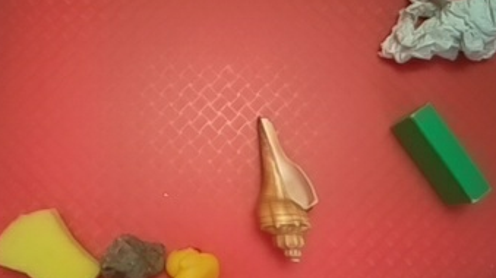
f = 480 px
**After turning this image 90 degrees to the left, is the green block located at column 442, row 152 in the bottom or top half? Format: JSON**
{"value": "top"}

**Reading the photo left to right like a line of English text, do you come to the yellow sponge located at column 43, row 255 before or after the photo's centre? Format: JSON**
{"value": "before"}

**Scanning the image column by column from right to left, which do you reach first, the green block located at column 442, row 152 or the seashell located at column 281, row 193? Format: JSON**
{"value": "the green block"}

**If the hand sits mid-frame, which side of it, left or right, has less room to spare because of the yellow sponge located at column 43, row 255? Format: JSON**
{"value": "left"}

